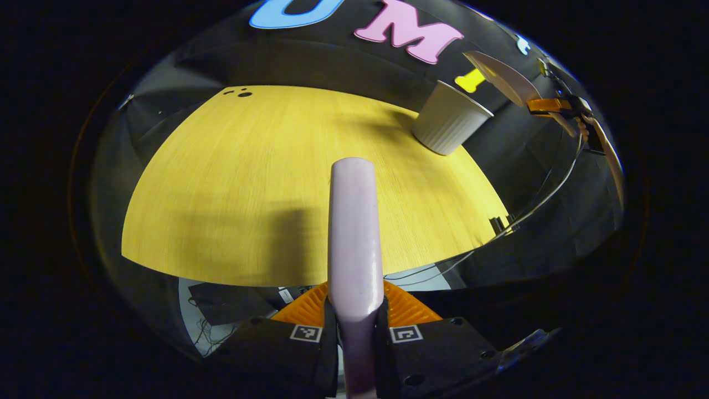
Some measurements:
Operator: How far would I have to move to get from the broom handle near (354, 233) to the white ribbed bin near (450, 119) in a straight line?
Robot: around 19.8 in
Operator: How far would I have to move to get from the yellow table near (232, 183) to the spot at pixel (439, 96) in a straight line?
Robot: around 23.3 in
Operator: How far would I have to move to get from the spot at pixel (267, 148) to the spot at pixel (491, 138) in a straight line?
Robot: around 42.2 in
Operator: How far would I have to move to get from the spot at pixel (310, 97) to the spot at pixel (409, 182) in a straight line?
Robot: around 19.3 in
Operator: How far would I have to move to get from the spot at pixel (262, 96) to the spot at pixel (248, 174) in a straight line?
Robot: around 16.6 in
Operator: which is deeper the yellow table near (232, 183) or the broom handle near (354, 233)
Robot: the yellow table
